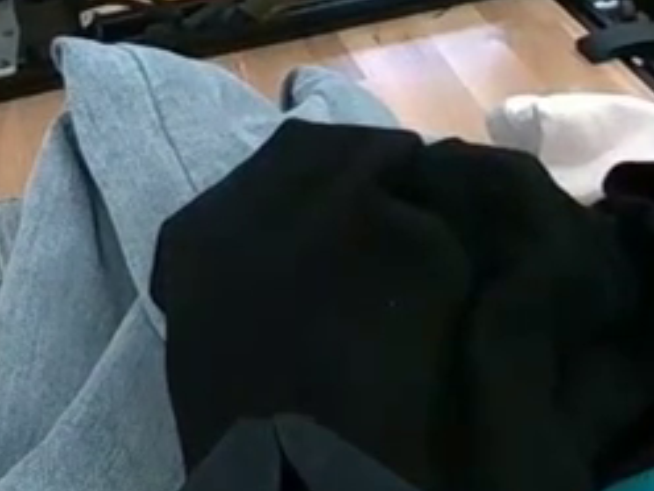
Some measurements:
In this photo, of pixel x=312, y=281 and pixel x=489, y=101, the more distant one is pixel x=489, y=101.
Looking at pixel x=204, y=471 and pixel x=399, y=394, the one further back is pixel x=399, y=394.
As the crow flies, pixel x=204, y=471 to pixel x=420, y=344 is 8.6 cm.
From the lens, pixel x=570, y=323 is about 17.9 cm away.
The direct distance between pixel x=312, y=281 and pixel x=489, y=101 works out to 43.5 cm.
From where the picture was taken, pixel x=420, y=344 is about 16.5 cm away.
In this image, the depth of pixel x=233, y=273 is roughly 17.2 cm.
